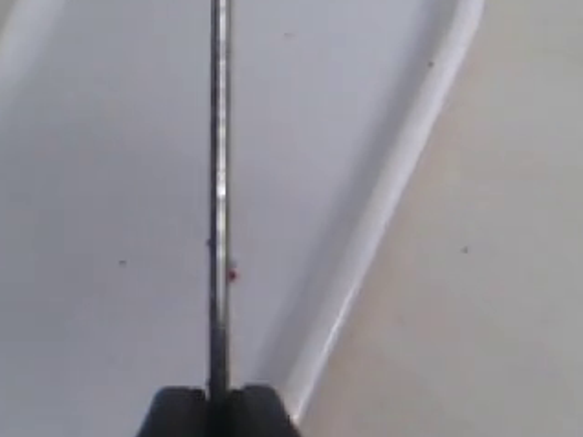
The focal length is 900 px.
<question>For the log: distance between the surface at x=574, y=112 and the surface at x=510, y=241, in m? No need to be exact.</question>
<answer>0.03</answer>
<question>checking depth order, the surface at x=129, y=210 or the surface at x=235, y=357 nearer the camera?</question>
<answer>surface at x=235, y=357</answer>
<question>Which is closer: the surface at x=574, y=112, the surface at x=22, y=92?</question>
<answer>surface at x=574, y=112</answer>
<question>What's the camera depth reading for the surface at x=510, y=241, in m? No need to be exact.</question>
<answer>0.22</answer>
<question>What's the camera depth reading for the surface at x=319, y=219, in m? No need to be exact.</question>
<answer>0.24</answer>
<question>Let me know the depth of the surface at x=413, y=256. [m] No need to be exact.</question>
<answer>0.23</answer>
